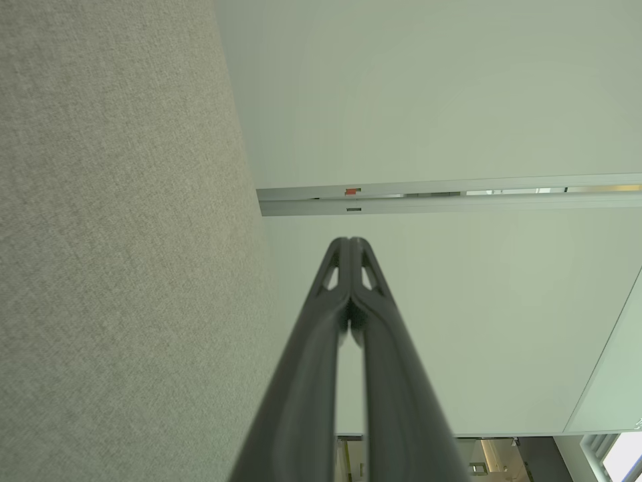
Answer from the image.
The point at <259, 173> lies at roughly 76.3 cm from the camera.
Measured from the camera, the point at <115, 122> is 19.8 cm away.
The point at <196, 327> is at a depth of 27.6 cm.
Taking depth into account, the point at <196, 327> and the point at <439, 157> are 60.9 cm apart.
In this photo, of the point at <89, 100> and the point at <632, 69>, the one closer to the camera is the point at <89, 100>.
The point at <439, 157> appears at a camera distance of 69.5 cm.
